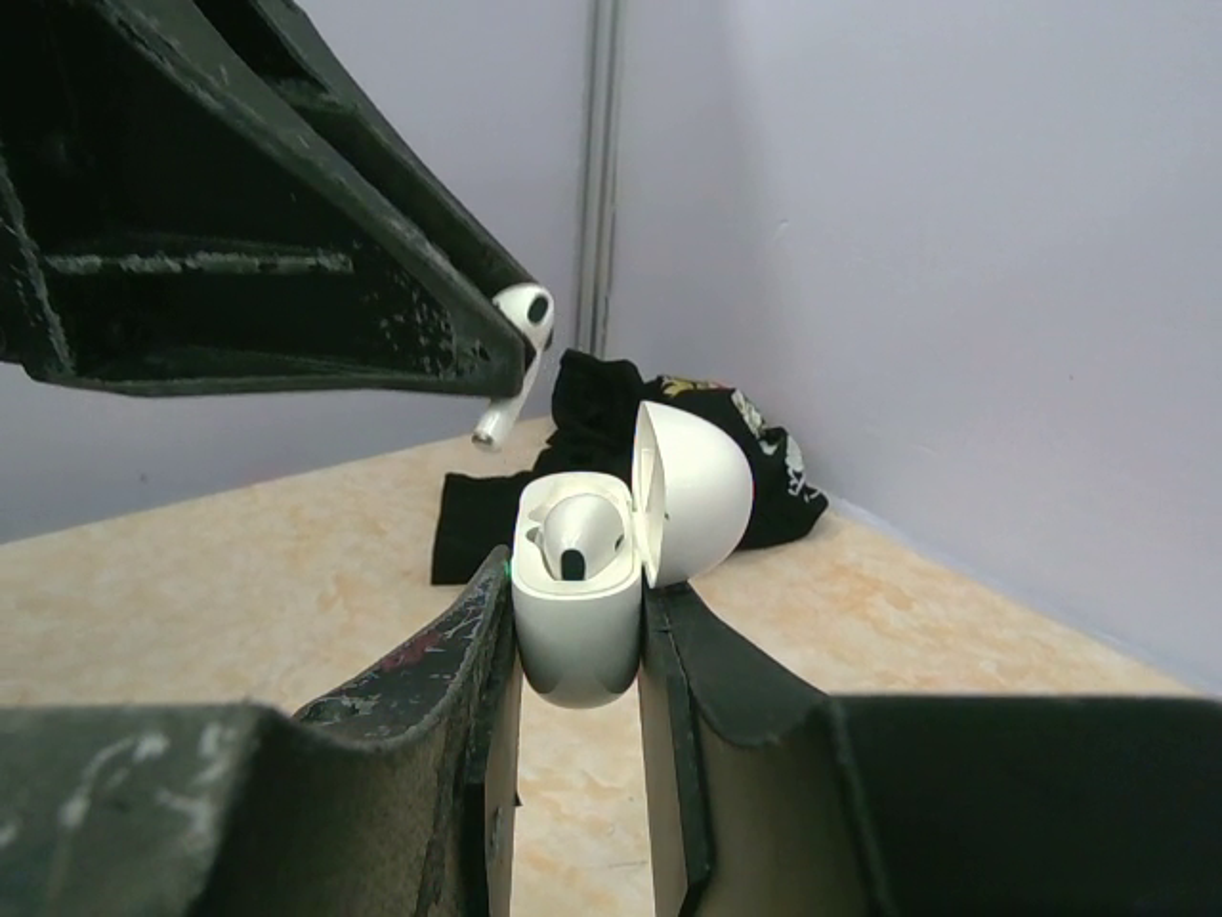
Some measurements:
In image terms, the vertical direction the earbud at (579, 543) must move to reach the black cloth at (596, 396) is up.
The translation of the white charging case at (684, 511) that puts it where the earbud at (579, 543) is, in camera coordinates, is 1.6cm left, 0.5cm down and 0.4cm forward.
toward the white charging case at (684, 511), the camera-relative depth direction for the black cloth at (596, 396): closer
